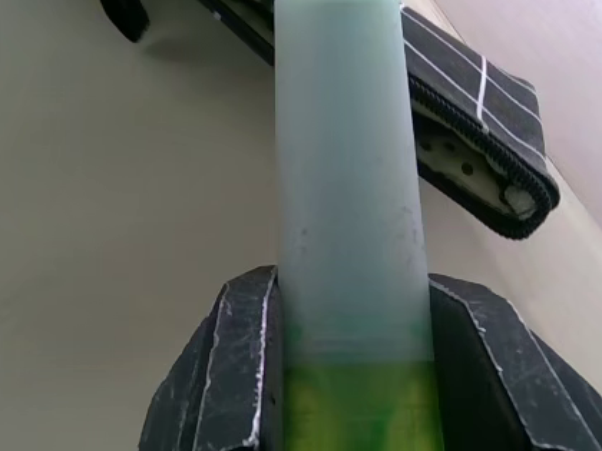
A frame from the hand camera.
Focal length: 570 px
Question: Is it more than 2 inches from the camera to the spot at pixel x=346, y=27? Write 1 for yes and 0 for no.
Answer: 1

Question: What's the straight distance from the spot at pixel x=346, y=27 over to the spot at pixel x=338, y=438? Report lengths in inches. No need to be exact.
Answer: Approximately 3 inches

Question: Along the viewing direction, how far away is the spot at pixel x=409, y=155? Report lengths in inches. No need to be exact.
Answer: Approximately 4 inches

Question: How far away from the viewer does the spot at pixel x=397, y=385 sit? Report lengths in inches. No need to be exact.
Answer: Approximately 3 inches

Question: Depth of the spot at pixel x=338, y=438 from the viewer? Report lengths in inches. No need to be exact.
Answer: Approximately 3 inches

